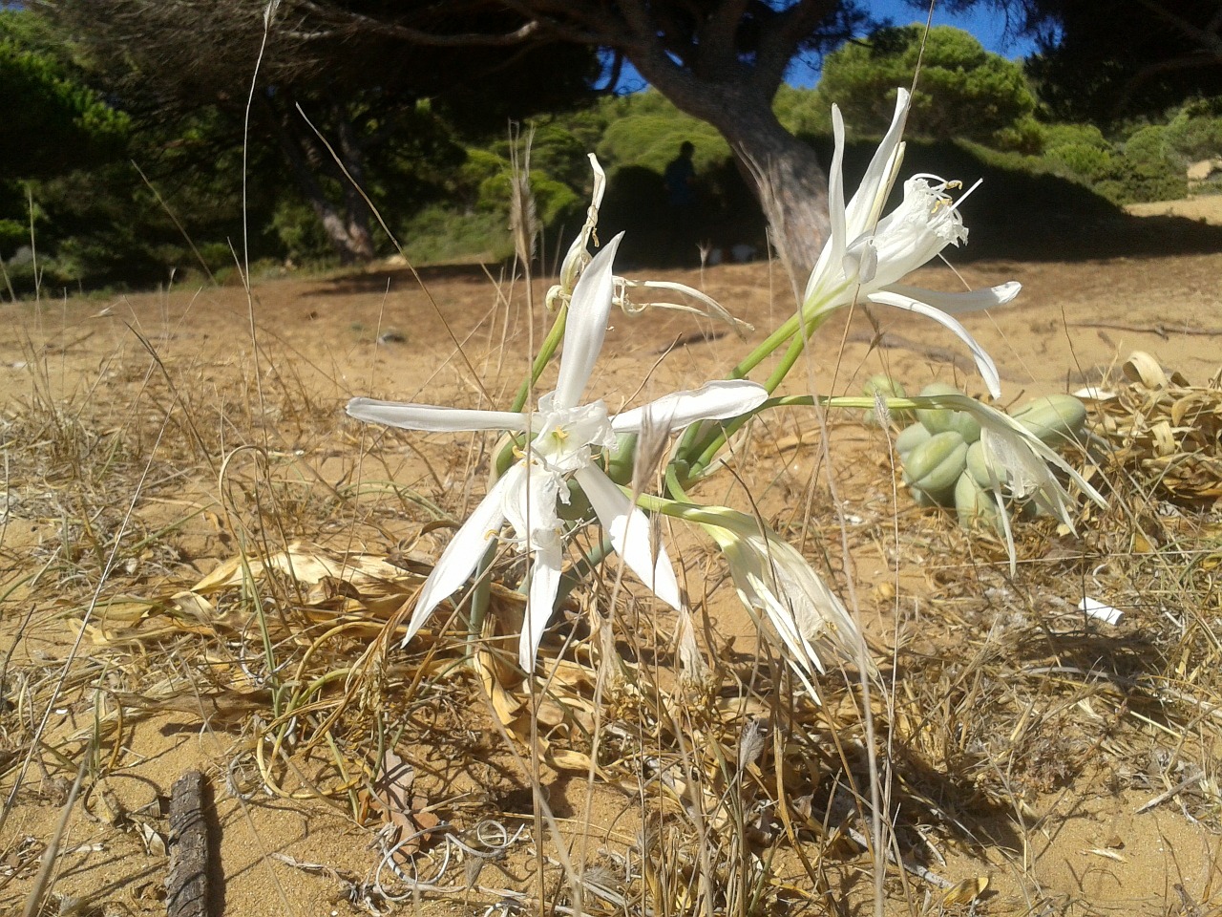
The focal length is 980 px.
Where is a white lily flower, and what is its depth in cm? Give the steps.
Location: (559, 461)
Edge pixels: (406, 641), (619, 237)
Span in pixels = √((619 − 406)² + (641 − 237)²) = 457 px
Real span ≈ 12.4 cm
Distance from the camera = focal length × real span / span in pixels = 980 × 12.4 / 457 = 26.6 cm
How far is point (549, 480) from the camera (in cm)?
26.8
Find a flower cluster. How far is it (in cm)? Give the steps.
Location: (738, 536)
Edge pixels: (409, 628), (1013, 285)
Span in pixels = √((1013 − 409)² + (628 − 285)²) = 695 px
Real span ≈ 19.1 cm
Distance from the camera = focal length × real span / span in pixels = 980 × 19.1 / 695 = 26.9 cm
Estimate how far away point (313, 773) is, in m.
0.321
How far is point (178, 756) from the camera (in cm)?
32.6
